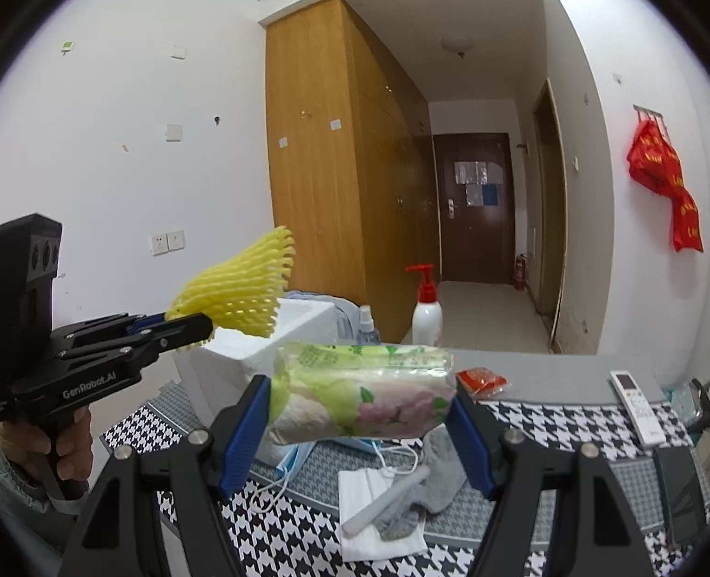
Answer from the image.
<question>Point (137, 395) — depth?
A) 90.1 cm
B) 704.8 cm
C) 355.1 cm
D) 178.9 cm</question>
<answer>A</answer>
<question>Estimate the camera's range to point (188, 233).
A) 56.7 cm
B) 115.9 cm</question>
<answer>B</answer>
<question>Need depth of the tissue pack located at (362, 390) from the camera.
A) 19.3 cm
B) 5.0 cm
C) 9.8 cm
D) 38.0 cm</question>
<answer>C</answer>
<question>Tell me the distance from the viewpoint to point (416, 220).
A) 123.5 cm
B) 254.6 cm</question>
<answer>B</answer>
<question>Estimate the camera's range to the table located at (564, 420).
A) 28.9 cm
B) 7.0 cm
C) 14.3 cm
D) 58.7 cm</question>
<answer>A</answer>
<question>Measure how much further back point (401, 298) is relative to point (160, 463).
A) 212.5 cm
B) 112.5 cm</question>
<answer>A</answer>
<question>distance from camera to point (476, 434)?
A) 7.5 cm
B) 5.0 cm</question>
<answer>A</answer>
